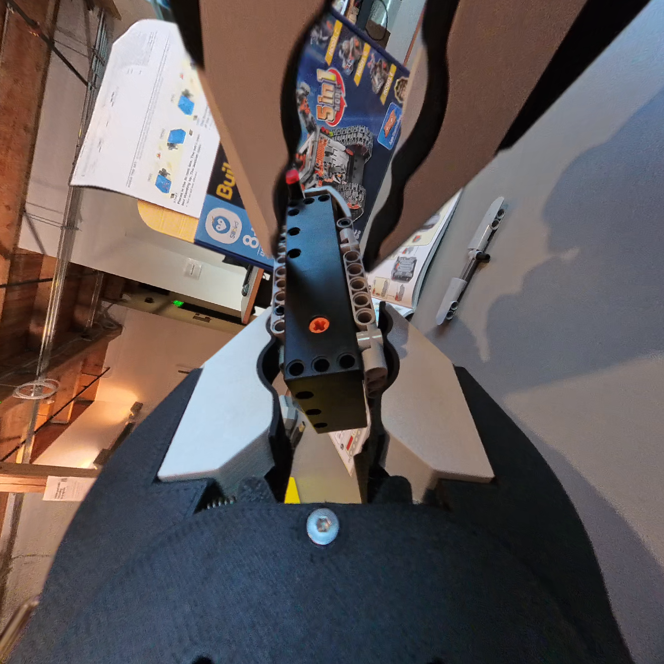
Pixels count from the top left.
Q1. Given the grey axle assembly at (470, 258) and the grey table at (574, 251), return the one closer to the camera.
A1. The grey table.

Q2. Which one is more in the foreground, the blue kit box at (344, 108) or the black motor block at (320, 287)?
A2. The black motor block.

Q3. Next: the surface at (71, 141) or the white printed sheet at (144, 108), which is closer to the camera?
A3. The white printed sheet at (144, 108).

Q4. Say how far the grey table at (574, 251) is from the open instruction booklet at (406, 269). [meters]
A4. Approximately 0.141 metres.

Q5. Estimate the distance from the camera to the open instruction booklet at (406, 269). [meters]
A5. Approximately 0.281 metres.

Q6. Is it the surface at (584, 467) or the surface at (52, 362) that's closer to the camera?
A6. The surface at (584, 467).

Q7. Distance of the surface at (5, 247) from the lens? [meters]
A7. Approximately 3.092 metres.

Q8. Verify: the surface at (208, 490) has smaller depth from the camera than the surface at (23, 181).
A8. Yes.

